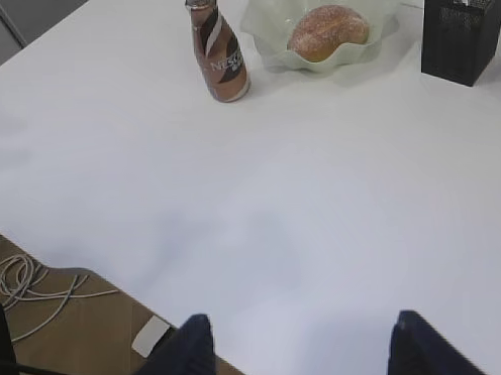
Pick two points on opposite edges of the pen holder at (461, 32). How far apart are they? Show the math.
Actual size ≈ 8.8 cm
Edge pixels: (423, 39), (496, 43)
Size in the image = sqrt((496 - 423)^2 + (43 - 39)^2) = 73 px
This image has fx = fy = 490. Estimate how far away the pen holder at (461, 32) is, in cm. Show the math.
Distance from the camera = focal length * actual size / size in the image = 490 * 8.8 / 73 = 59.1 cm
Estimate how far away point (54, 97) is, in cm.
75.6
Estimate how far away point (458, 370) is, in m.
0.088
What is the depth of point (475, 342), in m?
0.442
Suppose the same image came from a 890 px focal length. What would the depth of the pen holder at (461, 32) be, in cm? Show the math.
Distance from the camera = focal length * actual size / size in the image = 890 * 8.8 / 73 = 107.3 cm
